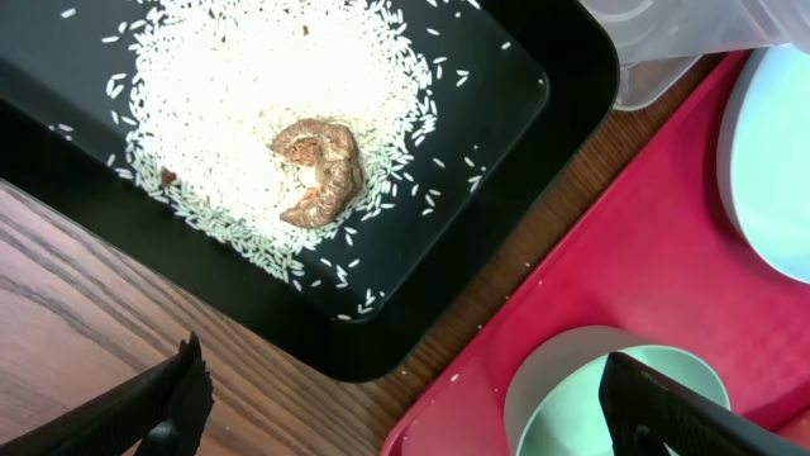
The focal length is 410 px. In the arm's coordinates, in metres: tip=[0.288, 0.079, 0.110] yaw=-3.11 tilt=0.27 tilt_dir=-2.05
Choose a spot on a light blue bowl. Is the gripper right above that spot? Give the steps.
Light blue bowl: pixel (763, 146)
Spot straight below the gripper: (371, 244)
Offset right in the image: about 0.220 m
Offset up in the image: about 0.053 m
Image right, in the arm's axes = (cos(yaw), sin(yaw)) = (cos(-3.11), sin(-3.11)) = (-1.000, -0.032)
Image up, in the arm's axes = (-sin(yaw), cos(yaw)) = (0.032, -1.000)
Move = offset right * image right + offset up * image up = 0.220 * (-1.000, -0.032) + 0.053 * (0.032, -1.000) = (-0.218, -0.060) m
New position = tip + move = (0.288, 0.079) + (-0.218, -0.060) = (0.070, 0.019) m
Length of the move = sqrt((-0.218)^2 + (-0.060)^2) = 0.226 m
Lined up (within 0.02 m)? 0.226 >= 0.02, so no
